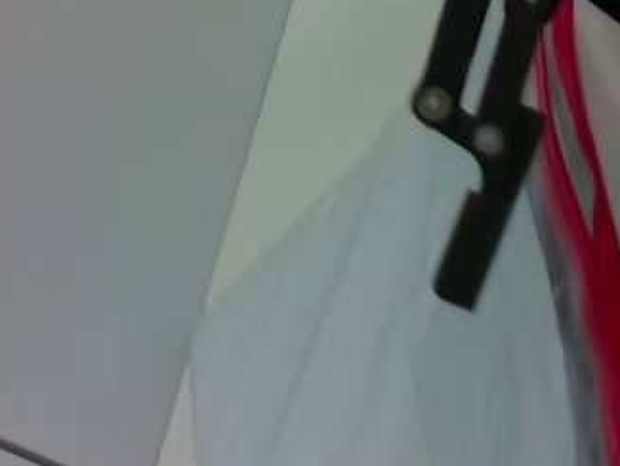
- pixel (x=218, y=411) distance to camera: 42.3 centimetres.
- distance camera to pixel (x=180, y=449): 43.3 centimetres.
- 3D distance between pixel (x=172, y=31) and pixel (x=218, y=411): 17.3 centimetres.
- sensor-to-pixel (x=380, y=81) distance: 45.2 centimetres.
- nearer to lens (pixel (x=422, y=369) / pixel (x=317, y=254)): Pixel (x=422, y=369).
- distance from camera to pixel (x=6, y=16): 44.7 centimetres.
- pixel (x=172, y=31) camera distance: 50.1 centimetres.
